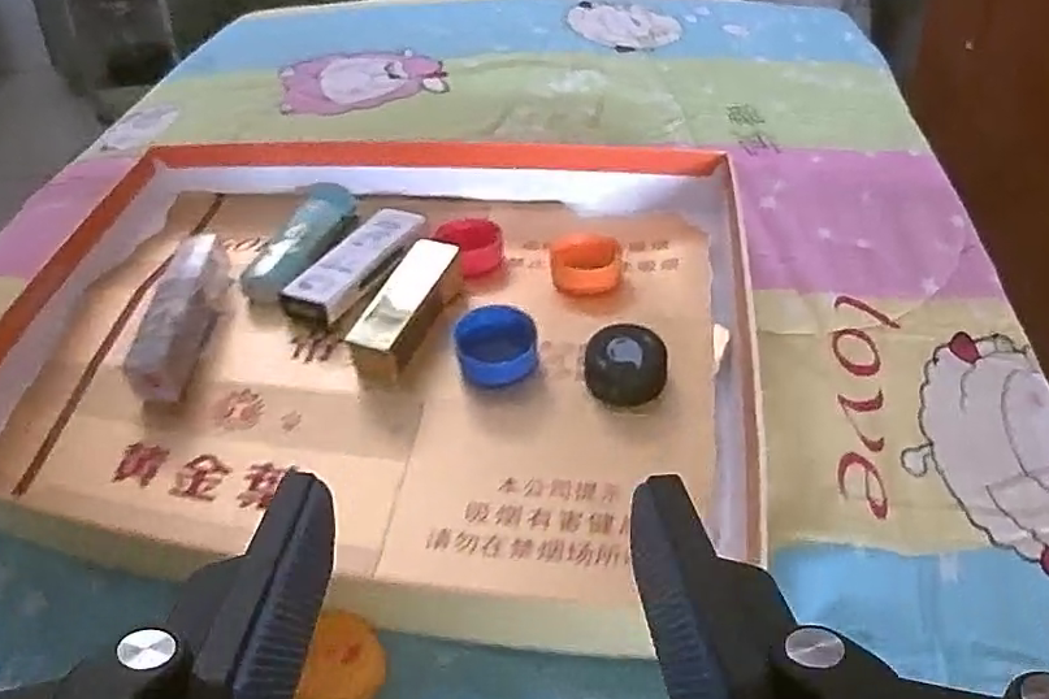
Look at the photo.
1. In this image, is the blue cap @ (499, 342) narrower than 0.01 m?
No.
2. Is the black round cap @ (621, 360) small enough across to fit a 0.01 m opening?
No.
